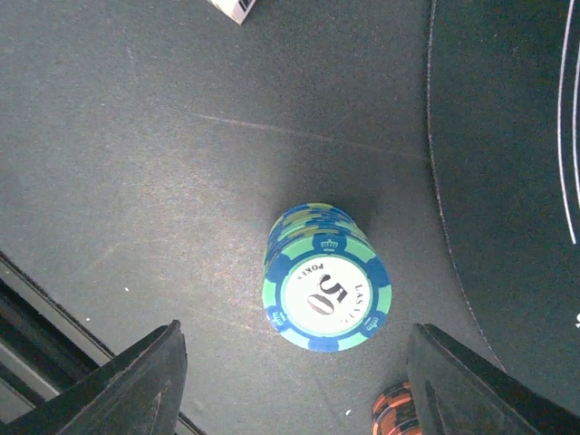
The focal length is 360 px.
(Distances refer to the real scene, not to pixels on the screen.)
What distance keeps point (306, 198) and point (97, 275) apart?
3.97 inches

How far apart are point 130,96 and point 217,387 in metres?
0.137

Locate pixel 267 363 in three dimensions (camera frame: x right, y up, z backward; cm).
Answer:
(-0.9, -6.8, -16.6)

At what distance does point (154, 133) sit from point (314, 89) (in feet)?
0.213

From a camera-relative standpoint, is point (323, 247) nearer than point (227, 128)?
Yes

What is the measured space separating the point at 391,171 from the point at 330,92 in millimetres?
38

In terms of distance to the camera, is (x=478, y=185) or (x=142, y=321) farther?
(x=142, y=321)

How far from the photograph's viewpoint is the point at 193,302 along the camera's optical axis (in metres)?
0.159

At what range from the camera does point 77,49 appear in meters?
0.134

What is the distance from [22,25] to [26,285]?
11.1 cm

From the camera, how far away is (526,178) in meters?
0.134

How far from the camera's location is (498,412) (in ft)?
0.179

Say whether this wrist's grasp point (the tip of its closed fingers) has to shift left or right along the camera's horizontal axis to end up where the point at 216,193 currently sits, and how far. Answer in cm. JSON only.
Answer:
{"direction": "left", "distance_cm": 3.2}

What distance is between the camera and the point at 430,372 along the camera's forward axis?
0.261ft

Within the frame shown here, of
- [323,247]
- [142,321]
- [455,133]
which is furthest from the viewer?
[142,321]

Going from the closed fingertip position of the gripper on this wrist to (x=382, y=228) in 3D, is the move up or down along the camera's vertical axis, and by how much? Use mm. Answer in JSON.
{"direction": "up", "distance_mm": 29}

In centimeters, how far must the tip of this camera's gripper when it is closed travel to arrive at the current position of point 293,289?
1.7

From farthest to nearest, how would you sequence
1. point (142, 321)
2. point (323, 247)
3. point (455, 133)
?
point (142, 321) > point (455, 133) > point (323, 247)

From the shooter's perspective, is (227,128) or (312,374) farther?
(312,374)

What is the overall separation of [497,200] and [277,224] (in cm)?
8.6

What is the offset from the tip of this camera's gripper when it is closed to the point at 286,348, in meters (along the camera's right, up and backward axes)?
(-0.003, -0.026, -0.067)

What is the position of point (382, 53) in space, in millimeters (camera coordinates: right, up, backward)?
(35, 59, -127)

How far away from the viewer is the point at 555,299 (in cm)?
14.5

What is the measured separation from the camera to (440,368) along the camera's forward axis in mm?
74

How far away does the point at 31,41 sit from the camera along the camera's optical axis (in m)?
0.135

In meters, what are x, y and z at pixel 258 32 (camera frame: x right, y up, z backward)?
(-0.010, 0.068, -0.128)

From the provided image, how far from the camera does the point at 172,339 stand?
87 millimetres
